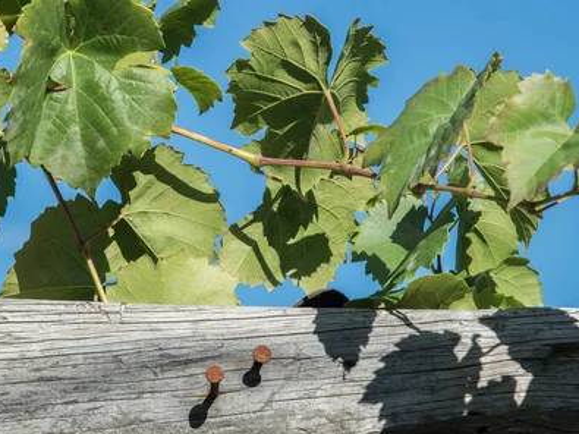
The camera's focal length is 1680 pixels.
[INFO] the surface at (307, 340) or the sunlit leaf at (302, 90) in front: surface at (307, 340)
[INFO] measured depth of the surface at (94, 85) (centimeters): 120.6
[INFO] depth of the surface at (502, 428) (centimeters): 111.3
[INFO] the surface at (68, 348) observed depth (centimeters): 112.9
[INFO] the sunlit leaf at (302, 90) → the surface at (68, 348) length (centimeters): 36.2
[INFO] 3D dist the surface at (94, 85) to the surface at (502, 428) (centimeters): 37.8
